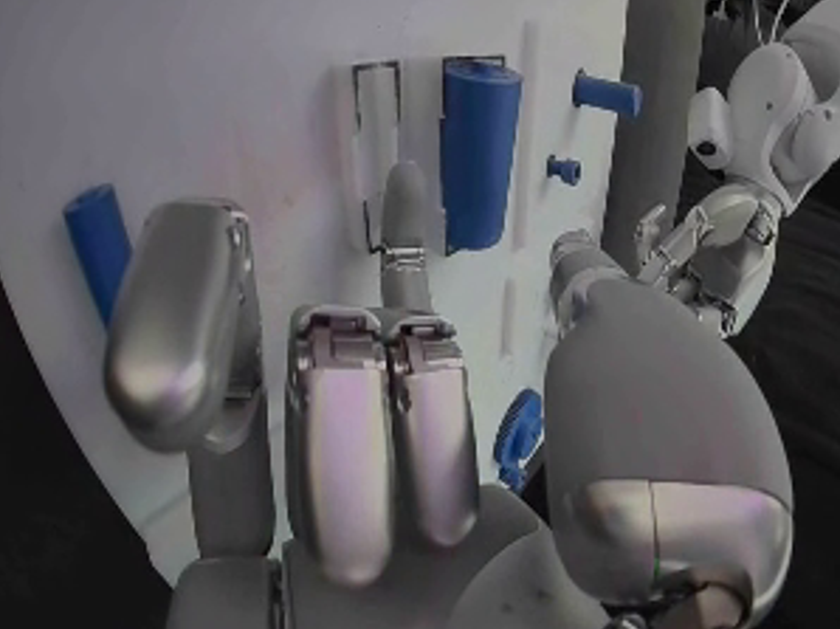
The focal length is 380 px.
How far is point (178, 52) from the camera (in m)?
0.08
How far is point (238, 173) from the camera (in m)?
0.10
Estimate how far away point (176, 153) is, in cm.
8.6
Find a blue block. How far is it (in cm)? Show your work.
Location: (477, 150)
Endpoints: (442, 154), (515, 157)
Apparent size = √((515 − 442)² + (157 − 154)²) = 73 px
Physical size ≈ 3.0 cm
Depth = focal length × physical size ÷ apparent size = 380 × 3.0 ÷ 73 = 15.6 cm
